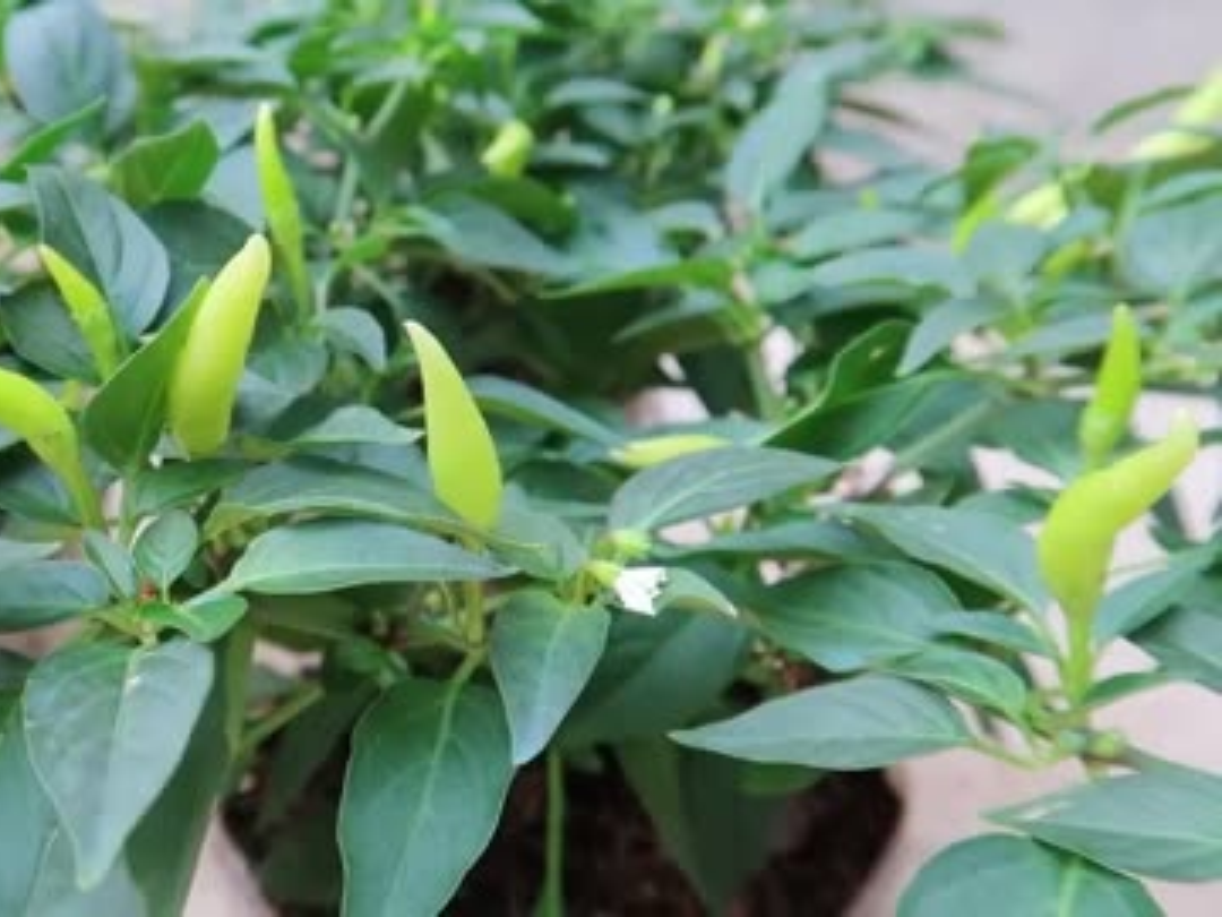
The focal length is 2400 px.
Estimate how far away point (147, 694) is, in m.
0.306
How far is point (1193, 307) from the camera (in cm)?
44.1
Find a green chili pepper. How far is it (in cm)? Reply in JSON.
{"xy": [1, 409], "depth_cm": 34.1}
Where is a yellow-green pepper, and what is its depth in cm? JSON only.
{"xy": [218, 351], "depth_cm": 34.4}
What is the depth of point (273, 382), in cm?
37.8
